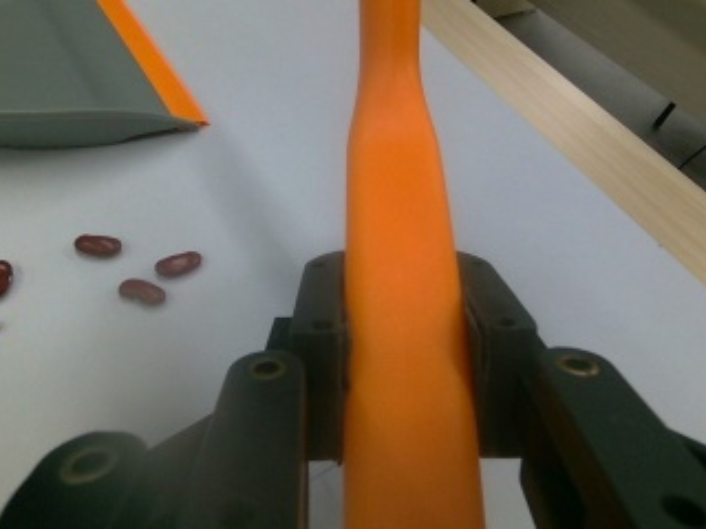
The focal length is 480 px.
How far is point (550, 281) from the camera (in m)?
0.207
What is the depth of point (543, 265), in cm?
21.1
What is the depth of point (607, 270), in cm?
21.7
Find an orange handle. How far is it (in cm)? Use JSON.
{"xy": [409, 437], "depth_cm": 7.3}
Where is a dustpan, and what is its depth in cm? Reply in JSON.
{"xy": [43, 73], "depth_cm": 22.4}
